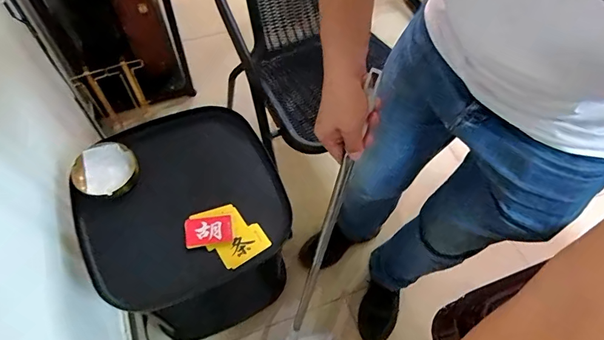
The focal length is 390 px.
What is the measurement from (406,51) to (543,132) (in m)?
0.239

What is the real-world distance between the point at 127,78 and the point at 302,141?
720 mm

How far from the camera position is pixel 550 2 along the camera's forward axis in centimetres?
26.1

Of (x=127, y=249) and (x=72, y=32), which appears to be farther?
(x=72, y=32)

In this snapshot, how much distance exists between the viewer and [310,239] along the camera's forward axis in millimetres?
1238

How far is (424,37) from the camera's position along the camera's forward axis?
609 millimetres

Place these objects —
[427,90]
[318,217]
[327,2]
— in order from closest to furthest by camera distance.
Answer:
1. [327,2]
2. [427,90]
3. [318,217]

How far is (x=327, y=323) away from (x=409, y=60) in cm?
82.3

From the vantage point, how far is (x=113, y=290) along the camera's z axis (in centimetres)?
67.6

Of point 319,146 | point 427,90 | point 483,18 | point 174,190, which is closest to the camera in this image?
point 483,18

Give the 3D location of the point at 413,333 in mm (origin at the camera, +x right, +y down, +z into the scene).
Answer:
(324, 472, 1137)

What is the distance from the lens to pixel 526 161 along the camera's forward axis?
558 millimetres

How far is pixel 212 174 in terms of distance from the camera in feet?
2.680

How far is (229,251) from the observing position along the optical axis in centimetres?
74.6

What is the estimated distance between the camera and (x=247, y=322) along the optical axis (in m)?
1.155

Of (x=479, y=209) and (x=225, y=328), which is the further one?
(x=225, y=328)

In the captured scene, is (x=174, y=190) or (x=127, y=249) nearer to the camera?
(x=127, y=249)

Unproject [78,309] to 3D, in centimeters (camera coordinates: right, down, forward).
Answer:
(-57.7, 36.1, 101.3)

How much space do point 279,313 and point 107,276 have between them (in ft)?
2.001

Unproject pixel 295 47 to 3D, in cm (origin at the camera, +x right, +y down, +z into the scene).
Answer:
(-1.8, -35.2, 113.1)

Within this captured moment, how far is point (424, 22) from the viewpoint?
0.616m

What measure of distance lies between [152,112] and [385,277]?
3.395 ft

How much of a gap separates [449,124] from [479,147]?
0.056m
